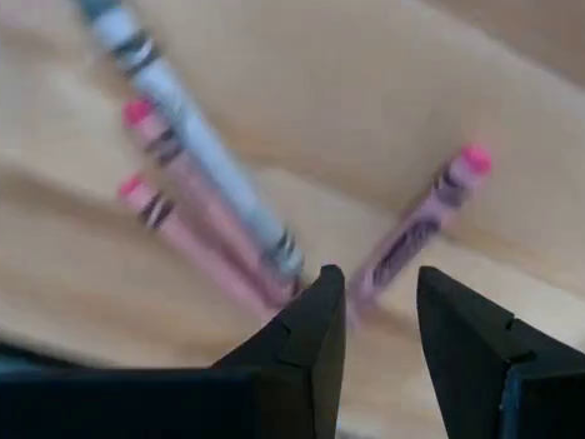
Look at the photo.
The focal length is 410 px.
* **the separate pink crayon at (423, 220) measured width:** 1 centimeter
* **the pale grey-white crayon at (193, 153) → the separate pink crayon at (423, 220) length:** 6 centimeters
